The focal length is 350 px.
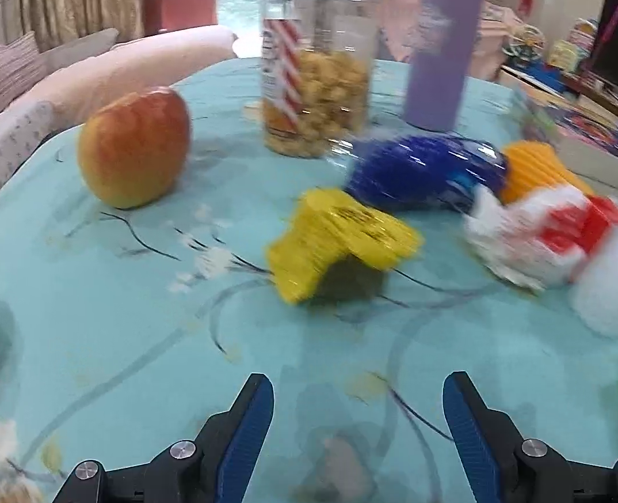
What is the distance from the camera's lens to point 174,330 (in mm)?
179

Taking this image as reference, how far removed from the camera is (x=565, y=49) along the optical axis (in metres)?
1.335

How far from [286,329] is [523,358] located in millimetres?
127

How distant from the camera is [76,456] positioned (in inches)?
4.86

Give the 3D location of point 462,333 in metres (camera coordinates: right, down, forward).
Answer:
(0.081, 0.043, 0.172)

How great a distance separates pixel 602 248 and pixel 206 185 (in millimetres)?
292

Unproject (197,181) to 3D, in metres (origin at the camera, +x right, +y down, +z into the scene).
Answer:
(-0.095, -0.060, 0.287)

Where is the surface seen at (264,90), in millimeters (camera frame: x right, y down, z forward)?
(-42, -141, 288)

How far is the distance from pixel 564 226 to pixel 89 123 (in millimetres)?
332

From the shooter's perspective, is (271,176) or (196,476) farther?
(271,176)

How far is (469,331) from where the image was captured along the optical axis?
173 millimetres

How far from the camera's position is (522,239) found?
180 mm

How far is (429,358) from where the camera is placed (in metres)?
0.163

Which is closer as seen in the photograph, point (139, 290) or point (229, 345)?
point (229, 345)

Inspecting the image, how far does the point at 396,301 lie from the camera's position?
0.623 feet

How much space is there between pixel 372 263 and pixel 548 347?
114 mm

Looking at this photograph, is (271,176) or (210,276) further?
(271,176)

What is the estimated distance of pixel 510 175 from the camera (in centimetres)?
22.5

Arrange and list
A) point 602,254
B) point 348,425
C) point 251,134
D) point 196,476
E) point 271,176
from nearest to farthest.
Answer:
point 196,476 < point 348,425 < point 602,254 < point 271,176 < point 251,134

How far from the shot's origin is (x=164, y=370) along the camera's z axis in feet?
0.527

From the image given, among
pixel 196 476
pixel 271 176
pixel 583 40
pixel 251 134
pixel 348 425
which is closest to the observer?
pixel 196 476

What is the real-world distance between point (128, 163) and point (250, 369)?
16.4 cm

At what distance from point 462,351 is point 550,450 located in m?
0.106
